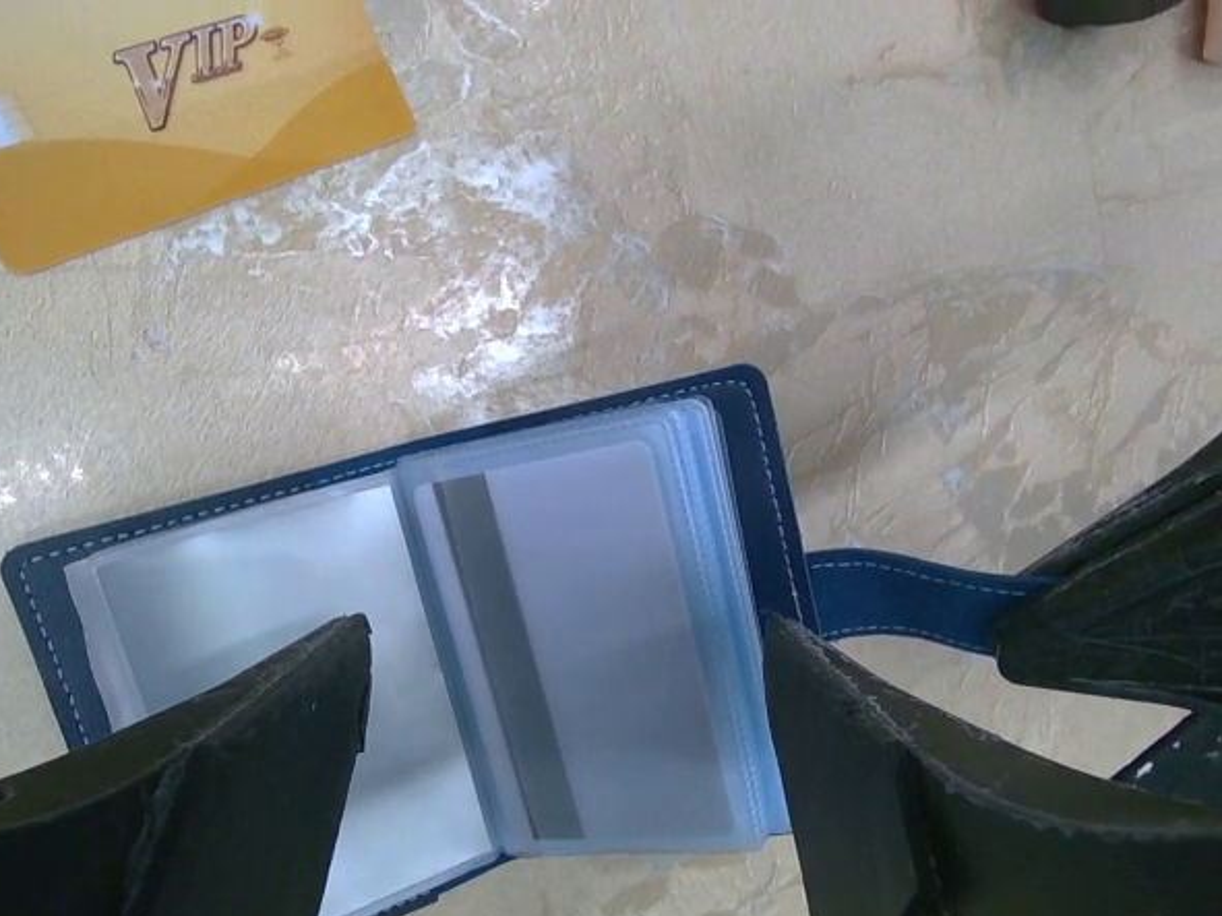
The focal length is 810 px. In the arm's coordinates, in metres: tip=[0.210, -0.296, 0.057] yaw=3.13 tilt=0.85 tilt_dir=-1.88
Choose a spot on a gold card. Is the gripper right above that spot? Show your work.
Gold card: at (96, 123)
Going straight down, the gripper lands at: (510, 599)
Gap right in the image ≈ -0.083 m
Gap up in the image ≈ 0.098 m
Image right, in the arm's axes = (cos(yaw), sin(yaw)) = (cos(3.13), sin(3.13)) = (-1.000, 0.012)
Image up, in the arm's axes = (-sin(yaw), cos(yaw)) = (-0.012, -1.000)
Move = gap right * image right + gap up * image up = -0.083 * (-1.000, 0.012) + 0.098 * (-0.012, -1.000) = (0.082, -0.099) m
Target = tip + move = (0.210, -0.296) + (0.082, -0.099) = (0.292, -0.395) m
Length of the move = sqrt(0.082^2 + (-0.099)^2) = 0.129 m
Lined up (within 0.02 m)? 0.129 >= 0.02, so no
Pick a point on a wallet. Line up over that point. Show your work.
Wallet: at (520, 677)
Going straight down, the gripper lands at: (510, 599)
Gap right in the image ≈ -0.002 m
Gap up in the image ≈ -0.014 m
Image right, in the arm's axes = (cos(yaw), sin(yaw)) = (cos(3.13), sin(3.13)) = (-1.000, 0.012)
Image up, in the arm's axes = (-sin(yaw), cos(yaw)) = (-0.012, -1.000)
Move = gap right * image right + gap up * image up = -0.002 * (-1.000, 0.012) + (-0.014) * (-0.012, -1.000) = (0.002, 0.014) m
Target = tip + move = (0.210, -0.296) + (0.002, 0.014) = (0.212, -0.282) m
Length of the move = sqrt(0.002^2 + 0.014^2) = 0.014 m
Lined up already (within 0.02 m)? 0.014 < 0.02, so yes
